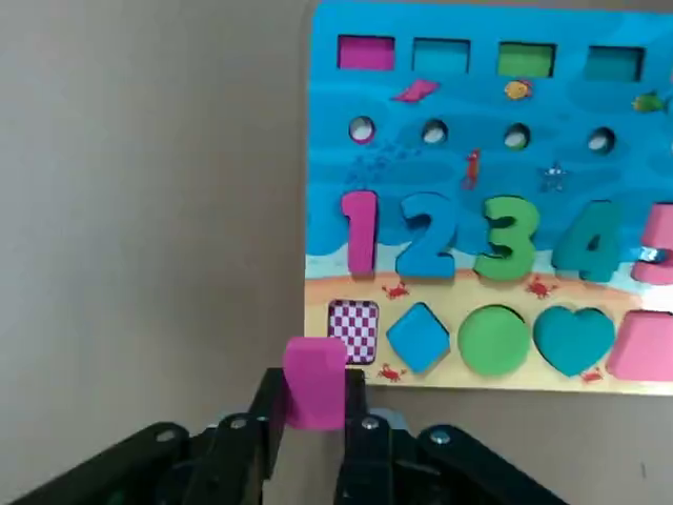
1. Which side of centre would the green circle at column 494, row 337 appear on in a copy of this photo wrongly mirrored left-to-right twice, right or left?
right
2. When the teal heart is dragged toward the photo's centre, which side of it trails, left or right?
right
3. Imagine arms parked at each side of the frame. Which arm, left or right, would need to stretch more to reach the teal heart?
left
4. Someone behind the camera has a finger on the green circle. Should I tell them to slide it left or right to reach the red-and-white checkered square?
left
